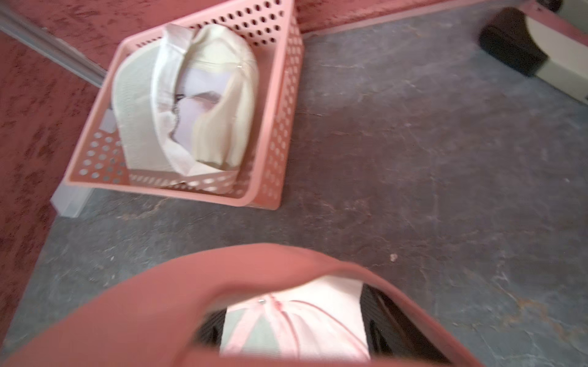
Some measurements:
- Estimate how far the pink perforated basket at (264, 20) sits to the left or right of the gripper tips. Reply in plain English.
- That's 40 millimetres to the left.
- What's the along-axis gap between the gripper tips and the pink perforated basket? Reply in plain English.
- 294 millimetres more.
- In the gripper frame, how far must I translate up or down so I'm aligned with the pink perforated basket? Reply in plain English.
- About 146 millimetres up.
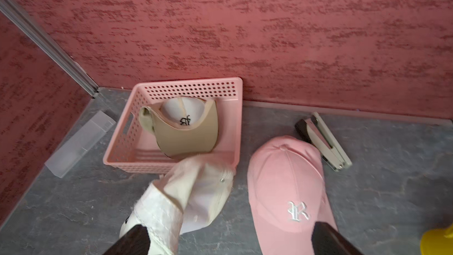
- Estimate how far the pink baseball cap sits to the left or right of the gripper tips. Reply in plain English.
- That's 113 millimetres to the right.
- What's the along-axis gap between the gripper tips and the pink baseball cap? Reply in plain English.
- 192 millimetres more.
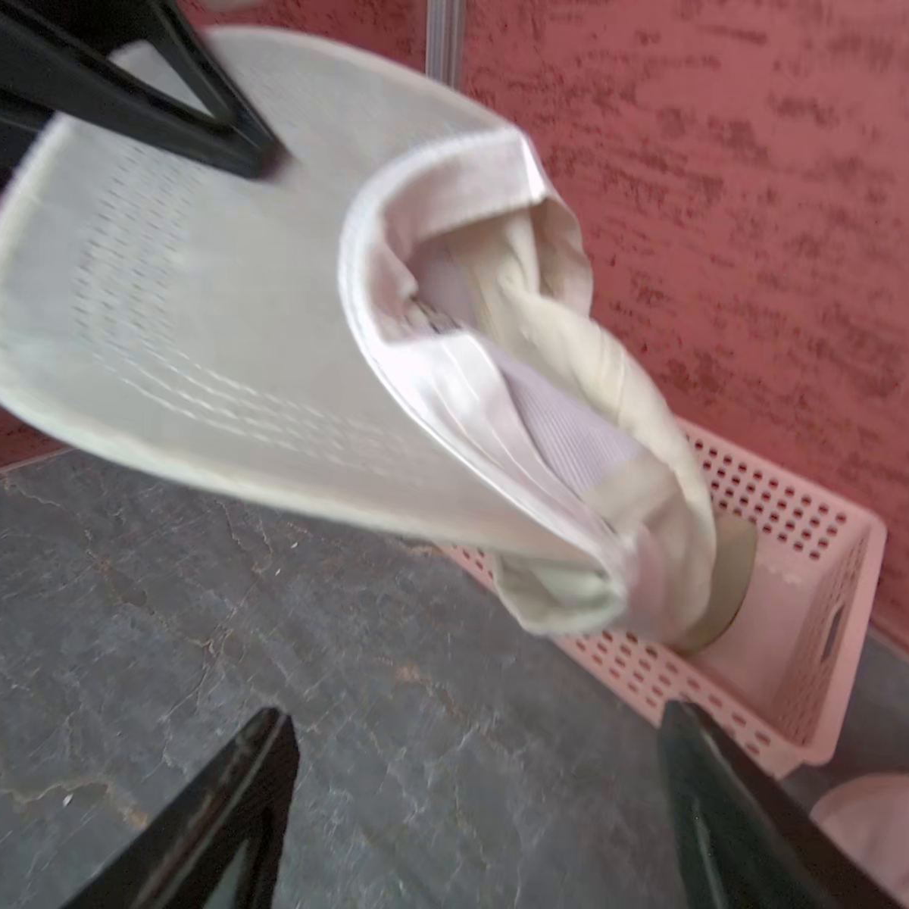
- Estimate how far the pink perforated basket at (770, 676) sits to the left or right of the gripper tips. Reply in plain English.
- That's 238 millimetres to the right.
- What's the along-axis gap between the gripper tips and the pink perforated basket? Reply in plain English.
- 227 millimetres more.
